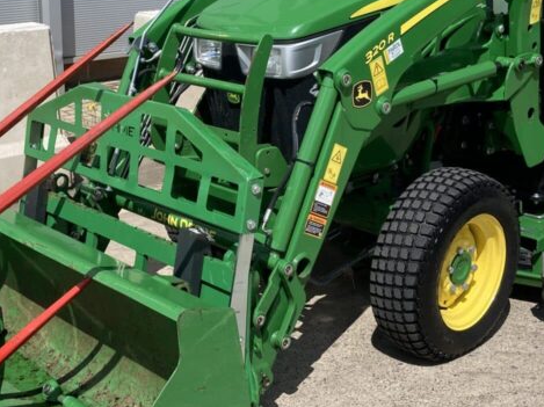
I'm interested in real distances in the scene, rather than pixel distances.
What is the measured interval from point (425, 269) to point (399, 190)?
2.78ft

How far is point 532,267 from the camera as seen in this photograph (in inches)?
176

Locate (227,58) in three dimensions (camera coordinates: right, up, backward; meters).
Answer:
(-0.18, 0.58, -4.01)

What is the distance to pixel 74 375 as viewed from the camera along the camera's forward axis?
3.68 m

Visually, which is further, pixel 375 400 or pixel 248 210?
pixel 375 400

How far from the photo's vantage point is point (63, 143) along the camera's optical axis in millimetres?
6358

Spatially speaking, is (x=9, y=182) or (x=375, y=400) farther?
(x=9, y=182)

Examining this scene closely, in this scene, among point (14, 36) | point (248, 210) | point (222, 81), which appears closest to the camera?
point (248, 210)

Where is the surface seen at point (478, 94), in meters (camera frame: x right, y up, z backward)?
(0.89, 0.47, -4.31)

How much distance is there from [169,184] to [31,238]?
55 centimetres

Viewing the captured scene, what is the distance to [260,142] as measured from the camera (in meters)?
4.02

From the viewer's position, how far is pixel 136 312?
11.2ft

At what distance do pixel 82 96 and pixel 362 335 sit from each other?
5.35ft

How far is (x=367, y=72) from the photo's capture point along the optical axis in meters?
3.67

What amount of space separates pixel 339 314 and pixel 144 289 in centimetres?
167

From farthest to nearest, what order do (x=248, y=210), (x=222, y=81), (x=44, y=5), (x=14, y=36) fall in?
1. (x=44, y=5)
2. (x=14, y=36)
3. (x=222, y=81)
4. (x=248, y=210)

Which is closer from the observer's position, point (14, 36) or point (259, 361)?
point (259, 361)

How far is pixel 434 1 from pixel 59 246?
172cm

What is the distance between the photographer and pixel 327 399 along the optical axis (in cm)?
398

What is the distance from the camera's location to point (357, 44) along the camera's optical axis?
366 centimetres

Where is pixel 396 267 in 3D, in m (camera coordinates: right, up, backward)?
(0.48, -0.24, -3.90)

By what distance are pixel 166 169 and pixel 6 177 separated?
266 cm

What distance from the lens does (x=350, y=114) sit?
363 cm
